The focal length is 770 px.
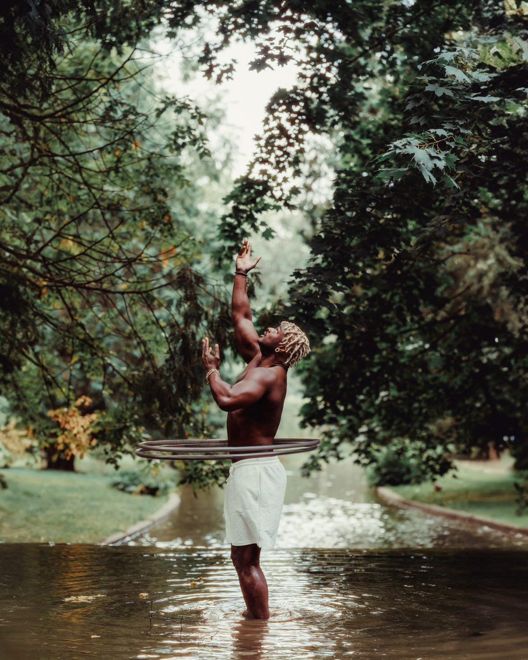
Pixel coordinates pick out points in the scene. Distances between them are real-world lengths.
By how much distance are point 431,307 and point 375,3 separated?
6.28 meters

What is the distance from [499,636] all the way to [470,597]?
4.23 ft

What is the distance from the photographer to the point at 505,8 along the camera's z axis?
855cm

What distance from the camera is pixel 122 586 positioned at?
6.55 meters

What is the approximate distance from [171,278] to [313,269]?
108 inches

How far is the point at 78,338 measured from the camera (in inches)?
400

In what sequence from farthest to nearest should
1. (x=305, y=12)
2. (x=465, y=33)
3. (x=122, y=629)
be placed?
(x=465, y=33) > (x=305, y=12) > (x=122, y=629)

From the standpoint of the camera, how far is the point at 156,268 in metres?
17.0

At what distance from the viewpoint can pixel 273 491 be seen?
5496mm

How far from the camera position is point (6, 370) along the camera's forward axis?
9.87 metres

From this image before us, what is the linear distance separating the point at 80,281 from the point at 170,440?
4139 millimetres

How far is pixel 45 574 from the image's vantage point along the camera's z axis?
697 cm

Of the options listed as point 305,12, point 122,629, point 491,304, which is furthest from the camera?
point 491,304

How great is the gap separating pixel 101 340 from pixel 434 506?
1221cm

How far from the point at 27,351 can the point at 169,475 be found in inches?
606

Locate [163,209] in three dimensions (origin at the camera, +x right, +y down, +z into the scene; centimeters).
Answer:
(-144, -174, 1103)

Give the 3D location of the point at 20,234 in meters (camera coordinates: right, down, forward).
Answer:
(-3.35, -1.31, 10.56)

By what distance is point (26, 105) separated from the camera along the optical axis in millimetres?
8719

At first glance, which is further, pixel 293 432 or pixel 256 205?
pixel 293 432

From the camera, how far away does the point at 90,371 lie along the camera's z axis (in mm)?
11414

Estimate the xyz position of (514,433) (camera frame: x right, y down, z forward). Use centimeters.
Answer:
(459, 189, 1405)

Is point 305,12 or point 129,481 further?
point 129,481
